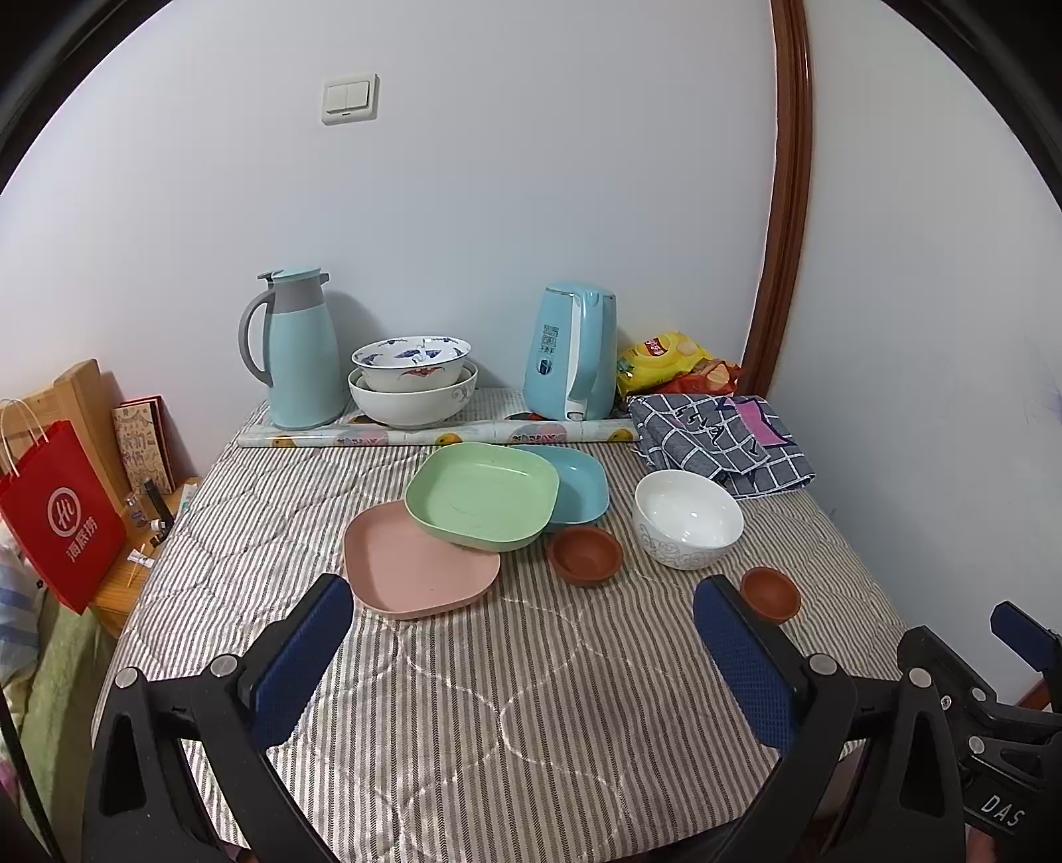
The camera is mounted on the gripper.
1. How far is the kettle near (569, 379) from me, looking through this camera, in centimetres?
~57.9 centimetres
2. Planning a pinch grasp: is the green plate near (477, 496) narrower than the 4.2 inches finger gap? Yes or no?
No
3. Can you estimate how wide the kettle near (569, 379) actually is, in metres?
~0.132 metres
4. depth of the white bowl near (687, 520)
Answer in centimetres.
~43.9 centimetres
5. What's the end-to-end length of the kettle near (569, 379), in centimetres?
~20.2 centimetres
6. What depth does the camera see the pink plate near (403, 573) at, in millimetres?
~373 millimetres
